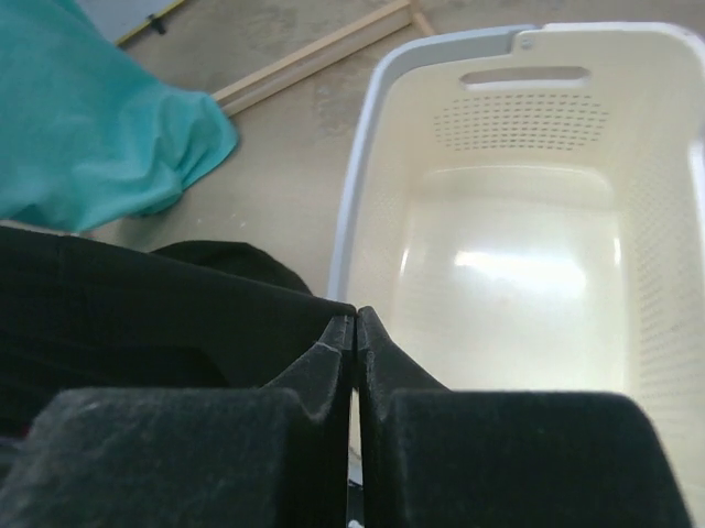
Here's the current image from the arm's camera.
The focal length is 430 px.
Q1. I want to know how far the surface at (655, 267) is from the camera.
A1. about 0.385 m

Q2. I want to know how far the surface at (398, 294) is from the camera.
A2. about 0.505 m

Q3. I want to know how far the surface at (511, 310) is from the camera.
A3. about 0.472 m

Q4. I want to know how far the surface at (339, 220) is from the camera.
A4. about 0.339 m

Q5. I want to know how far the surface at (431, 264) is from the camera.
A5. about 0.510 m

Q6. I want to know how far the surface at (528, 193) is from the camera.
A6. about 0.508 m

